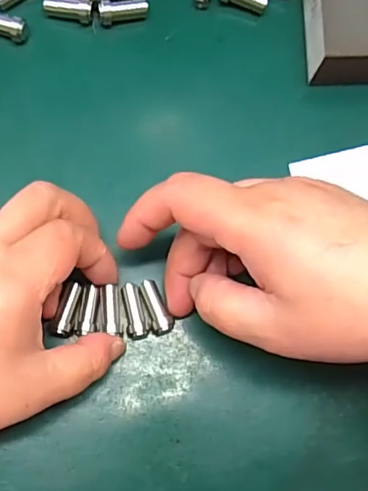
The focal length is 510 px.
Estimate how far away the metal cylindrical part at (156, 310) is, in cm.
25.9
